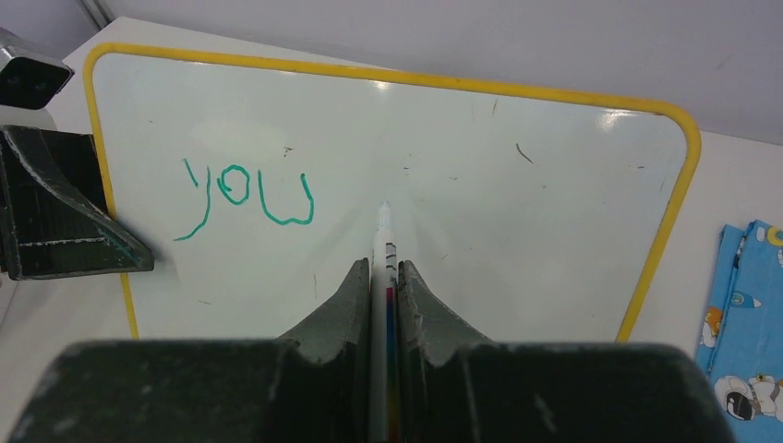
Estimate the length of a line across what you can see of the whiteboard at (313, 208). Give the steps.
Actual size ≈ 35.9 cm
Endpoints: (104, 188), (664, 243)
Size in pixels = sqrt((664 - 104)^2 + (243 - 188)^2) = 563 px
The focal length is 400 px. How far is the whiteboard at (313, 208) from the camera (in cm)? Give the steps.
Depth = focal length * actual size / size in pixels = 400 * 35.9 / 563 = 25.5 cm
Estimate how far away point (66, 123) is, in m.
0.56
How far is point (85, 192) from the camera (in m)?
0.29
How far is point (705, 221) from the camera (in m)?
0.45
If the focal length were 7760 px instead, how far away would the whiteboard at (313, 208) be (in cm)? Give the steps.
Depth = focal length * actual size / size in pixels = 7760 * 35.9 / 563 = 494.8 cm
